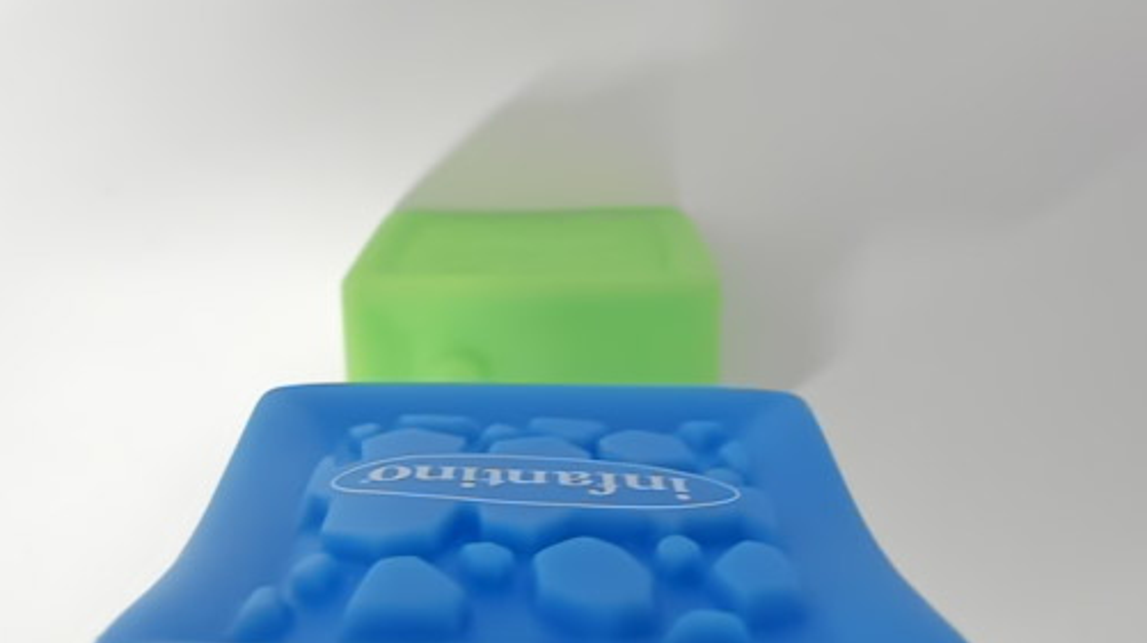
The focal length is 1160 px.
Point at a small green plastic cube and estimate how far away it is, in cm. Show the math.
Location: (600, 294)
Opposite edges: (344, 296), (720, 296)
Span in pixels = 720 - 344 = 376 px
True span ~ 5.5 cm
Distance from the camera = focal length * true span / span in pixels = 1160 * 5.5 / 376 = 17.0 cm
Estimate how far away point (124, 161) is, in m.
0.212
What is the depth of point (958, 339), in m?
0.221
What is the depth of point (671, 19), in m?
0.205
